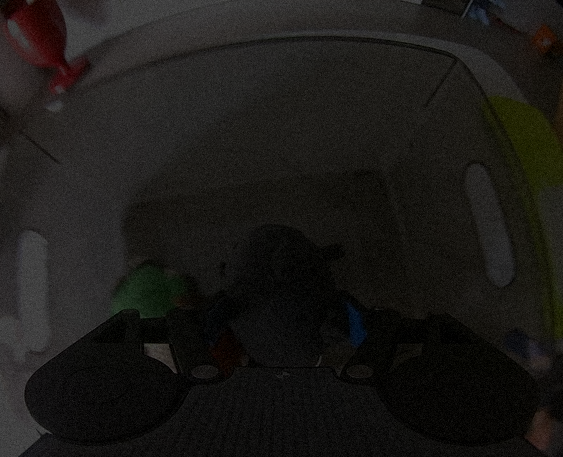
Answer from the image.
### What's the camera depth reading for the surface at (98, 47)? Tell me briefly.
Estimated at 0.835 m.

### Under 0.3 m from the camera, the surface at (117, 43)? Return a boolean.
false

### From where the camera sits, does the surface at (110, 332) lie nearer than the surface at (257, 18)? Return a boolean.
true

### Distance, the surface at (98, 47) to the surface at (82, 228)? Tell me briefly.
Roughly 1.374 m in a straight line.

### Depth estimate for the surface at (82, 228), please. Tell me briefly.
Estimated at 0.217 m.

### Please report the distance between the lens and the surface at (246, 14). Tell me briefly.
Its depth is about 0.866 m.

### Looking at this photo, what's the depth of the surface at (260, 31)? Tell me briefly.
Depth: 0.831 m.

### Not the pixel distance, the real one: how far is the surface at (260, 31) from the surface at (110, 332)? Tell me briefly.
approx 1.153 m

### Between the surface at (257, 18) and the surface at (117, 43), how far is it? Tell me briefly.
0.707 m

